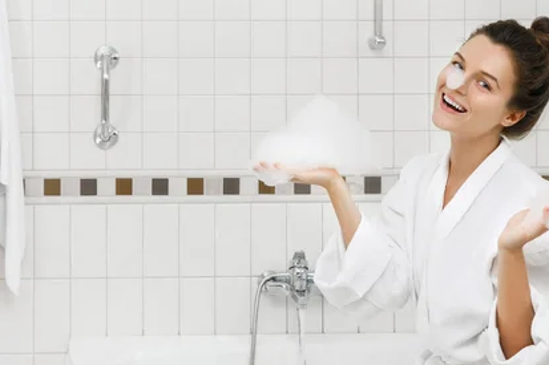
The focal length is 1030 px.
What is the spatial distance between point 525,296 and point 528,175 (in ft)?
1.07

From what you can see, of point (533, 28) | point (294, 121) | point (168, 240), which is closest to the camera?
point (533, 28)

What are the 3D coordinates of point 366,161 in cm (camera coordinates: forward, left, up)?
(257, -23, 5)

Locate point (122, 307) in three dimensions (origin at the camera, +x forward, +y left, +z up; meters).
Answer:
(2.96, 0.43, -0.36)

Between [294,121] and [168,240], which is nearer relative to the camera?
[294,121]

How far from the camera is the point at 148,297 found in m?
2.96

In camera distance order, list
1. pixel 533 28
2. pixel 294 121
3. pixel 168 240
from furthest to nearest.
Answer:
pixel 168 240, pixel 294 121, pixel 533 28

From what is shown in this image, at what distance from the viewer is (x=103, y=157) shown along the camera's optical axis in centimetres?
292

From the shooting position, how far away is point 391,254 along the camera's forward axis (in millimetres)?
2167

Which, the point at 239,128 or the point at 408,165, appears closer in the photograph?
the point at 408,165

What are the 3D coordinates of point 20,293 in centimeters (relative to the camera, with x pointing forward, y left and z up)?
(295, 72, -32)

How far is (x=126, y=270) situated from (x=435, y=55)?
3.51 feet

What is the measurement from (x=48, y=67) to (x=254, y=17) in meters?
0.59

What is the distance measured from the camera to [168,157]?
2.93m

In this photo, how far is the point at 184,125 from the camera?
2.93 meters

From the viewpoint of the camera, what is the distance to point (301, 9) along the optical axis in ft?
9.57

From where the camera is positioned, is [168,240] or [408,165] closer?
[408,165]

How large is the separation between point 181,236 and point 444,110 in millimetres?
1089

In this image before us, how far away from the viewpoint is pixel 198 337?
2958 mm

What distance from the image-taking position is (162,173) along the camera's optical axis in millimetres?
2933

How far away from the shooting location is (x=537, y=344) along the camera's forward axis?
1815 millimetres

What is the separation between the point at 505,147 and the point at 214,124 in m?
1.03

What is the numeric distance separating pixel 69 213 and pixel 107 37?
1.66 feet
